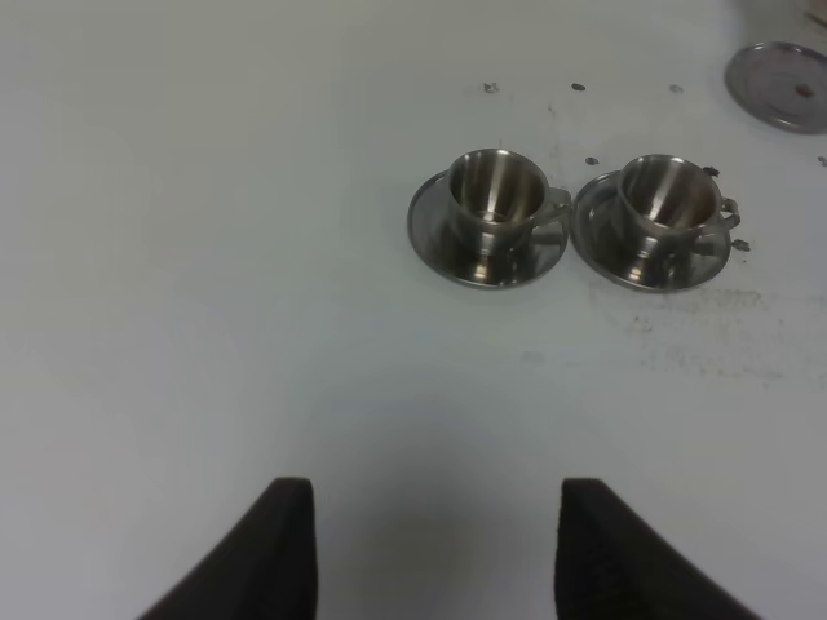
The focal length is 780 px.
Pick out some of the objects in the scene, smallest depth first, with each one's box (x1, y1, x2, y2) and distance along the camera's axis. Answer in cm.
1. metal saucer: [408, 172, 569, 289]; 44.0 cm
2. metal cup: [443, 149, 571, 256]; 44.2 cm
3. metal cup: [615, 155, 740, 258]; 44.4 cm
4. metal saucer: [571, 172, 731, 293]; 44.7 cm
5. metal saucer: [725, 43, 827, 134]; 53.3 cm

